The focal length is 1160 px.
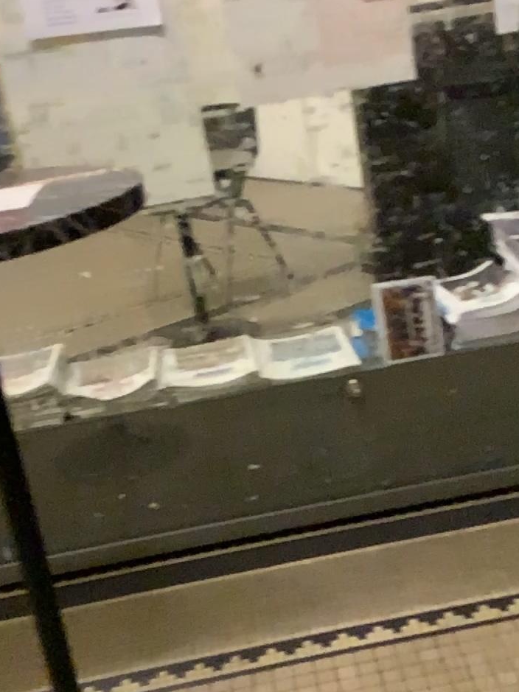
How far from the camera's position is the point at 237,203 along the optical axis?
9.20 feet

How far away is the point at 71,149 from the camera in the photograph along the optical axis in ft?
9.01

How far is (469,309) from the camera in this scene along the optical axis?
2960mm

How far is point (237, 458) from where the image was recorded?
3.01 metres

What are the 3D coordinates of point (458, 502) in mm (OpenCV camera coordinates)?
(523, 411, 3021)

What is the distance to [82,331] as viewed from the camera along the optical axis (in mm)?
2923

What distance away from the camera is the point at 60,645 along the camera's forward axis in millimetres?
2163

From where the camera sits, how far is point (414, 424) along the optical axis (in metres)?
3.02

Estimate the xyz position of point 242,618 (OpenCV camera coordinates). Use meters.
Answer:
(-0.04, 0.63, 2.68)

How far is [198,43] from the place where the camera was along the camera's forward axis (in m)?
2.68

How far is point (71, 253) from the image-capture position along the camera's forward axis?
288 centimetres
